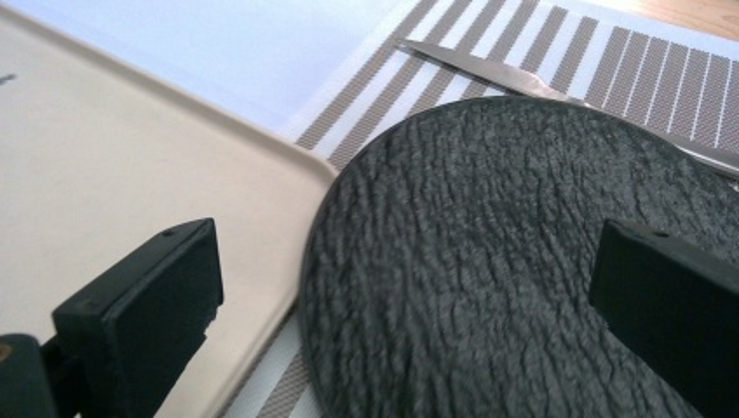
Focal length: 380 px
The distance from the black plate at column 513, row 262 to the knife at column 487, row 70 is 0.139 m.
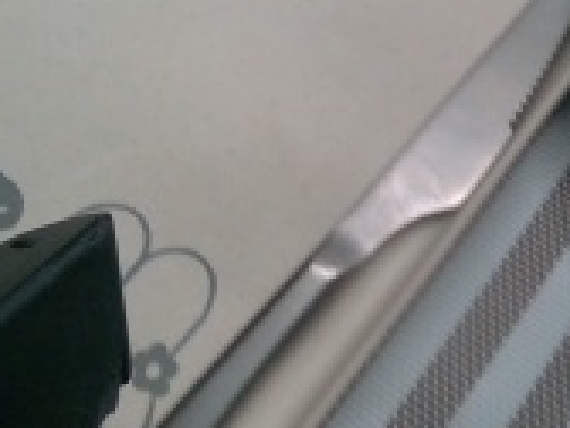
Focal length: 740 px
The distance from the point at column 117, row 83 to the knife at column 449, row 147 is 0.097 m.
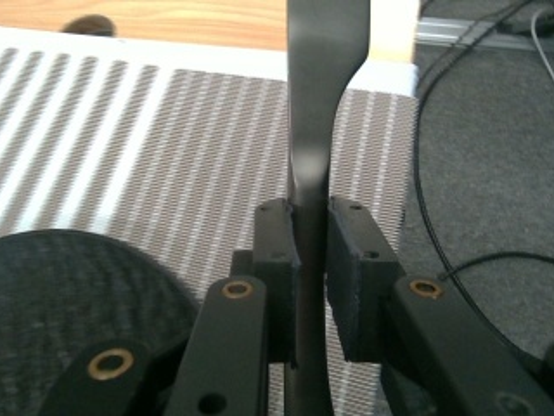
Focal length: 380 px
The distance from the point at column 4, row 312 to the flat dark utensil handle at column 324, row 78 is 0.185 m.
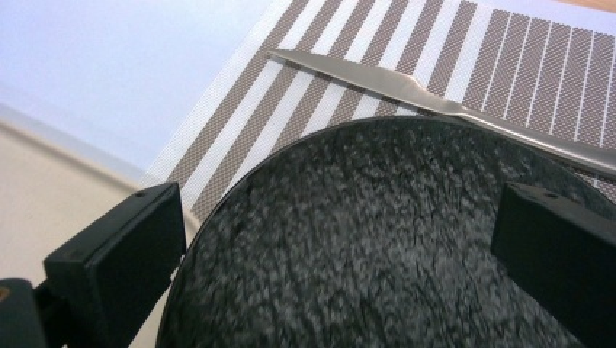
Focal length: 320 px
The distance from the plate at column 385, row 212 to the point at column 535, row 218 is 0.075 m.
